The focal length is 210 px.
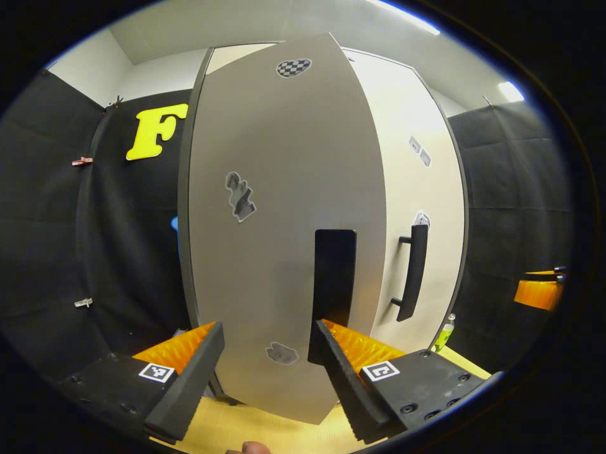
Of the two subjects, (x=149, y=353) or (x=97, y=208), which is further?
(x=97, y=208)

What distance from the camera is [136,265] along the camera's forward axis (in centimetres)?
60.5

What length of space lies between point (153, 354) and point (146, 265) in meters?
0.796

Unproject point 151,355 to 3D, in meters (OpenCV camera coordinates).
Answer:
(-0.075, 0.078, 0.061)

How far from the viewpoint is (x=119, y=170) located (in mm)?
556

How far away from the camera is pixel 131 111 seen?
0.541 m

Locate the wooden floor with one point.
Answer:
(269, 435)

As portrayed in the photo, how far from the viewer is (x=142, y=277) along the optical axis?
2.015 ft

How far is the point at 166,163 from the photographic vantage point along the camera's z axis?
2.119 ft

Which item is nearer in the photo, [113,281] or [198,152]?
[198,152]

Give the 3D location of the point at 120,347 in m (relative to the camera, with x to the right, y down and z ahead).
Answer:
(-0.837, 0.681, 0.480)

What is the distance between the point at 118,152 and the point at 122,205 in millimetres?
284

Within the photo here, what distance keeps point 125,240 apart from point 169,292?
315 millimetres

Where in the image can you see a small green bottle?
(444, 330)

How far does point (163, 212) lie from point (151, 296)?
419 mm

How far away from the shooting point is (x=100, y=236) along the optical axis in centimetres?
51.9

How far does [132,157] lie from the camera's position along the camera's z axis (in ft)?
1.895

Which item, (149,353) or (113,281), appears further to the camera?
(113,281)

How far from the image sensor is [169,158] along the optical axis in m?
0.648
